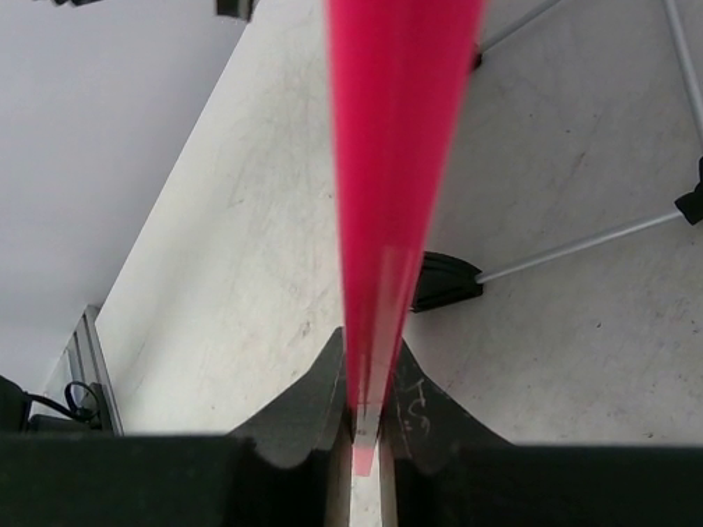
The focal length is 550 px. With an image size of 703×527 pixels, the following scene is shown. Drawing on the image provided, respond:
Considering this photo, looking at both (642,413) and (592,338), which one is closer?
(642,413)

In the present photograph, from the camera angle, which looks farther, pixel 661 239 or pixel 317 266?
pixel 317 266

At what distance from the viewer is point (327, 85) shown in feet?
1.511

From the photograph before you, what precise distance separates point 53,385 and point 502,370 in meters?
0.739

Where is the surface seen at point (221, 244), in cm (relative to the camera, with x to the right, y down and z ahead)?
(-12.1, -1.7, 51.2)

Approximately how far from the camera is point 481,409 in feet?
0.751

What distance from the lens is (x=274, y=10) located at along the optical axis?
2.166 feet

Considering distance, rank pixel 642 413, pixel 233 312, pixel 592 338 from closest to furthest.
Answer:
pixel 642 413 < pixel 592 338 < pixel 233 312

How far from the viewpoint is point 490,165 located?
0.280 metres

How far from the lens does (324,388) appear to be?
101mm

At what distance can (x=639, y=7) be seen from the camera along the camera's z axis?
0.802ft

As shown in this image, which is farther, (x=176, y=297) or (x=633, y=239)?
(x=176, y=297)

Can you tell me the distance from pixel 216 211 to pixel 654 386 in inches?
17.76

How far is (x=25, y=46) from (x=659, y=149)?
0.720 m

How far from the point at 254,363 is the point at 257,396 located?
1.09 inches

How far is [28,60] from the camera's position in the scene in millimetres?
673

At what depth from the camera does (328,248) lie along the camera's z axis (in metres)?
0.368

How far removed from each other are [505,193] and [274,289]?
0.199m

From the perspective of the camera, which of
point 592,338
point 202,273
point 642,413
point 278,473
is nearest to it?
point 278,473

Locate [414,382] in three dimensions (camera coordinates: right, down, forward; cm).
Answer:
(1.2, 2.3, 10.5)

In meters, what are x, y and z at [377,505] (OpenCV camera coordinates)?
(0.012, 0.115, 0.254)

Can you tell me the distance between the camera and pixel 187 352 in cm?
47.9

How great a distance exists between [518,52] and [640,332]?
0.176 m
